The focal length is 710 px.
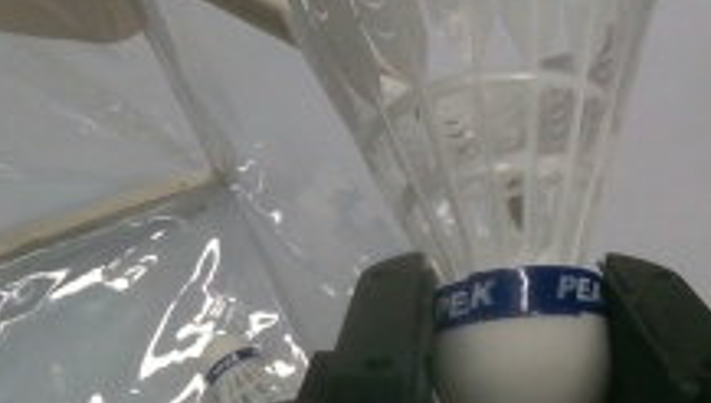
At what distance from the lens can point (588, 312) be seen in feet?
0.270

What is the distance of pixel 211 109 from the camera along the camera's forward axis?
0.393 metres

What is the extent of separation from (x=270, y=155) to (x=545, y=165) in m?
0.315

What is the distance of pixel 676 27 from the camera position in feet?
1.543

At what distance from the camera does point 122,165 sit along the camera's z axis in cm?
37.3

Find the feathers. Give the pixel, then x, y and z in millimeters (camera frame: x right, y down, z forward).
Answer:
[483, 27], at (14, -19, 80)

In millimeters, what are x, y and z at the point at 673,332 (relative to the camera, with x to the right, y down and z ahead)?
(36, 15, 75)

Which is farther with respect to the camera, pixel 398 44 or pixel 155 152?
pixel 155 152

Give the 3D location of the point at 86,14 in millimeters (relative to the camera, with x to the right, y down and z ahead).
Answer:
(-77, -54, 224)

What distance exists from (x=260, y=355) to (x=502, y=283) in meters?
0.277

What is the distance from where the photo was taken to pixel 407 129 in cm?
8.6

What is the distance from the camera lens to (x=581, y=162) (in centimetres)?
8.1

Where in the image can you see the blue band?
(522,289)

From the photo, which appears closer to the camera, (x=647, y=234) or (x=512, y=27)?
(x=512, y=27)

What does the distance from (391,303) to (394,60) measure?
0.096 ft

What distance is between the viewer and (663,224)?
0.406 m

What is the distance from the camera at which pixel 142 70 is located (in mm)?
396

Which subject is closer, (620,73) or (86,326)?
(620,73)
